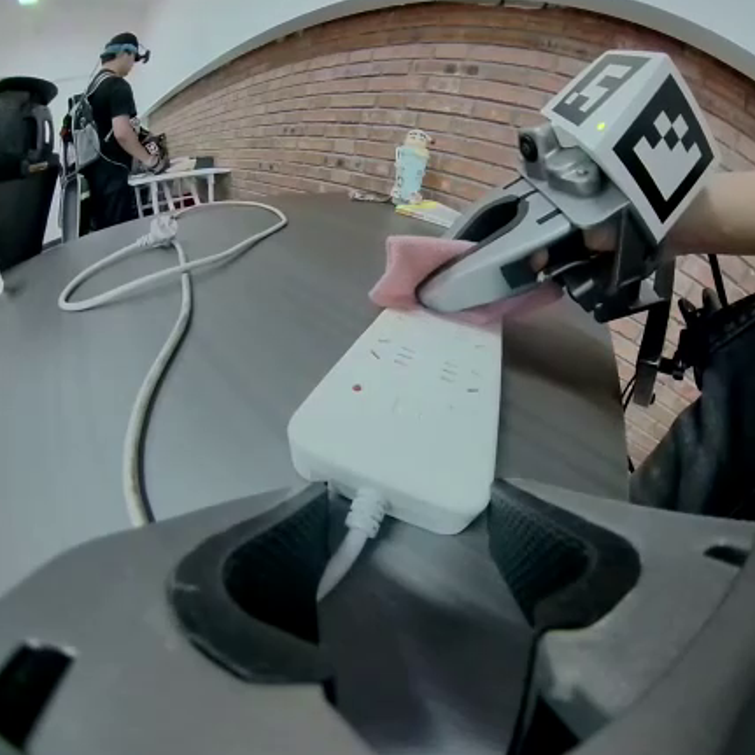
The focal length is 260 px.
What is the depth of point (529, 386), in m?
0.197
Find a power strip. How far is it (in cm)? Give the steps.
Location: (405, 409)
Opposite edges: (310, 393), (497, 439)
Size in the image = √((497 − 310)² + (439 − 393)²) = 193 px
True size ≈ 8.4 cm
Depth = focal length × true size / size in the image = 260 × 8.4 / 193 = 11.3 cm
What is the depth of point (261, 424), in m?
0.124
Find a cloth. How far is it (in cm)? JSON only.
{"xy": [405, 267], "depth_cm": 16.2}
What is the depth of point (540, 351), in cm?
24.2
